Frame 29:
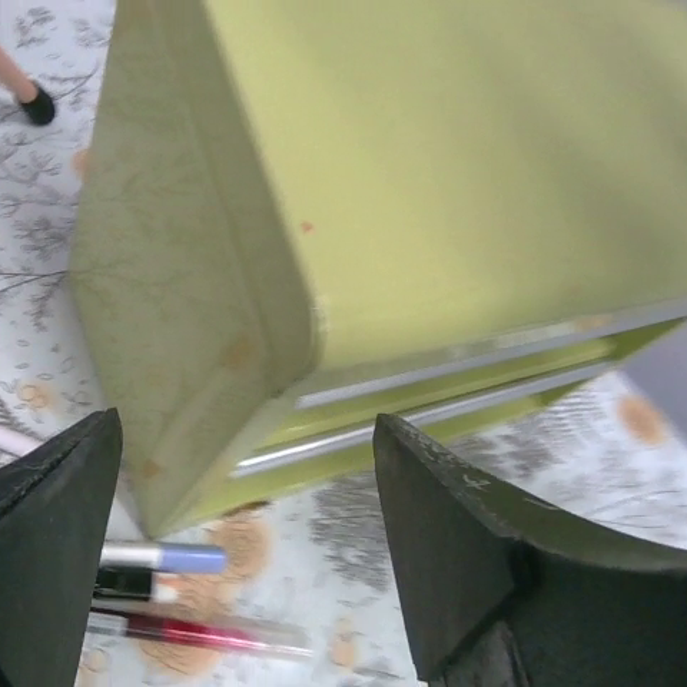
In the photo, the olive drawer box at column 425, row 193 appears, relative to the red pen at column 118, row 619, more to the right.
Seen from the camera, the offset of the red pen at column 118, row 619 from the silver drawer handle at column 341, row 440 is 9.2 cm to the left, 7.3 cm down and 0.4 cm back.
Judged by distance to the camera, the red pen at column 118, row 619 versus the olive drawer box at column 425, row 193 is farther.
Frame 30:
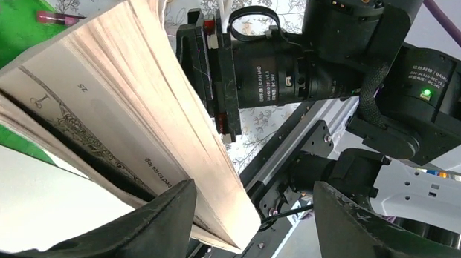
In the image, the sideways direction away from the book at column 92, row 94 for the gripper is right.
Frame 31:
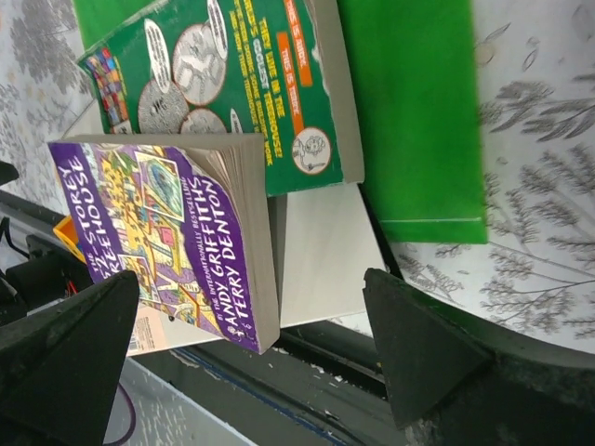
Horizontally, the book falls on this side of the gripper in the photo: left
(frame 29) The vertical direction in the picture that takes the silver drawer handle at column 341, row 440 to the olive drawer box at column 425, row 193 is up.
